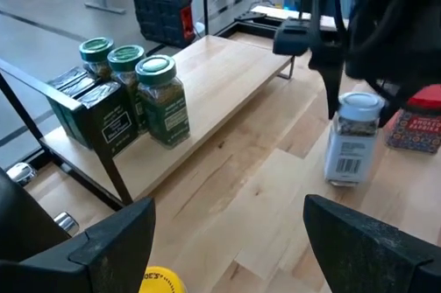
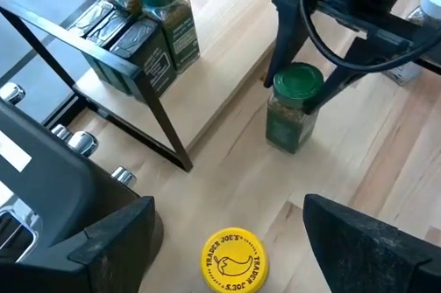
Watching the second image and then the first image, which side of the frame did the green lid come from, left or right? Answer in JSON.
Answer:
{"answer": "right"}
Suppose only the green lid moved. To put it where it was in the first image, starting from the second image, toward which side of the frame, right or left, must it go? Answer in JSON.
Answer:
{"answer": "left"}
